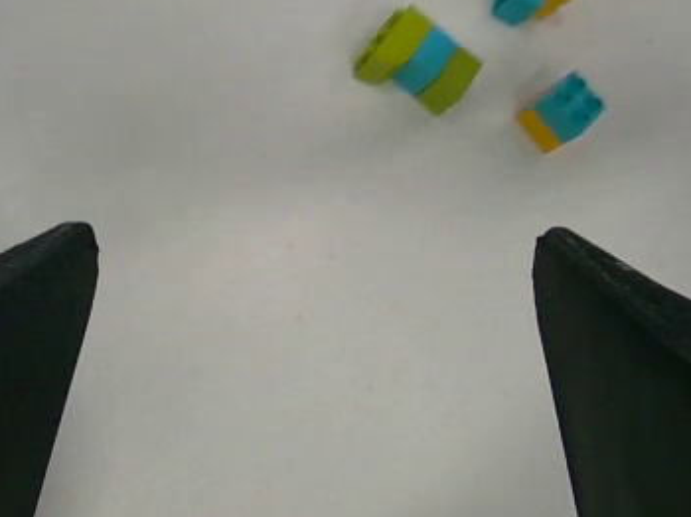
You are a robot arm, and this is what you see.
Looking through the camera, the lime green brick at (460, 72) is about 46.0 centimeters away.
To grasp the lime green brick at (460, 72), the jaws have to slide right.
